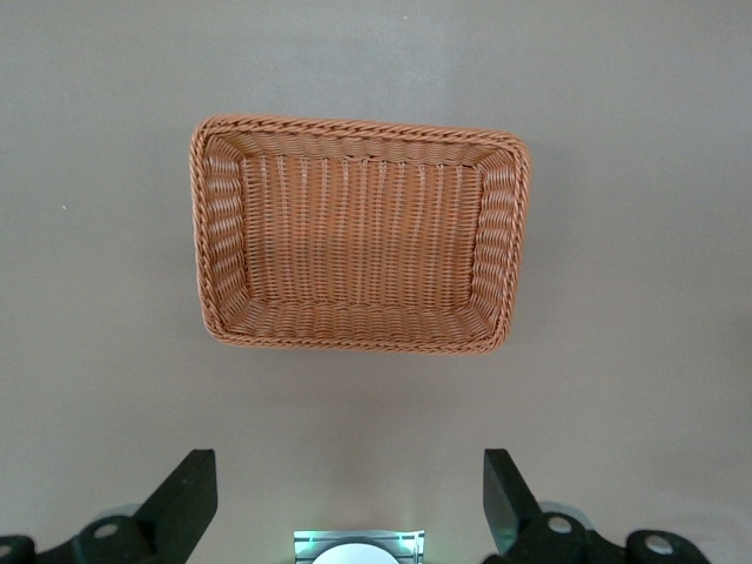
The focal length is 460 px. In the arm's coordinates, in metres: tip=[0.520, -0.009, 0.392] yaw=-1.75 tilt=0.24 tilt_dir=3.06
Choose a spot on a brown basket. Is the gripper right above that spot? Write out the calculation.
Brown basket: at (348, 234)
Where the gripper would land: (361, 233)
Error right in the image ≈ -0.016 m
Error up in the image ≈ -0.001 m
Image right, in the arm's axes = (cos(yaw), sin(yaw)) = (cos(-1.75), sin(-1.75)) = (-0.178, -0.984)
Image up, in the arm's axes = (-sin(yaw), cos(yaw)) = (0.984, -0.178)
Move = error right × image right + error up × image up = -0.016 × (-0.178, -0.984) + (-0.001) × (0.984, -0.178) = (0.002, 0.016) m
Target = tip + move = (0.520, -0.009) + (0.002, 0.016) = (0.522, 0.007) m
Length of the move = √(0.002² + 0.016²) = 0.016 m
Lined up (within 0.02 m)? 0.016 < 0.02, so yes
